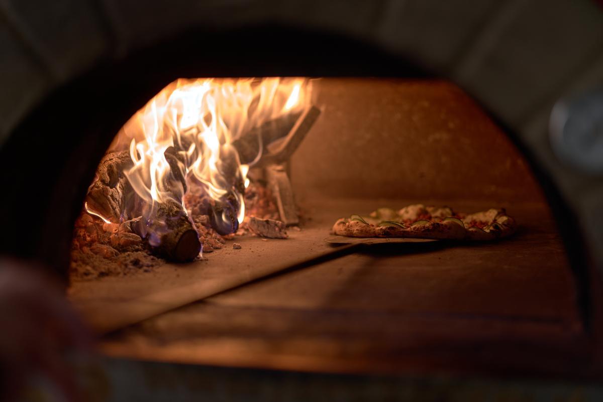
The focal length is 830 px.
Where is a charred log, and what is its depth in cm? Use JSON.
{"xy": [172, 233], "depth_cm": 119.3}
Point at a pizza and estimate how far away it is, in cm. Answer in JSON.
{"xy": [427, 224], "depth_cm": 129.9}
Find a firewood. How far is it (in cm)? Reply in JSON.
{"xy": [263, 136], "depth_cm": 148.8}
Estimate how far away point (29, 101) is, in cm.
93.0
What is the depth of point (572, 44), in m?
0.874
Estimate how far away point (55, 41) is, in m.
0.919
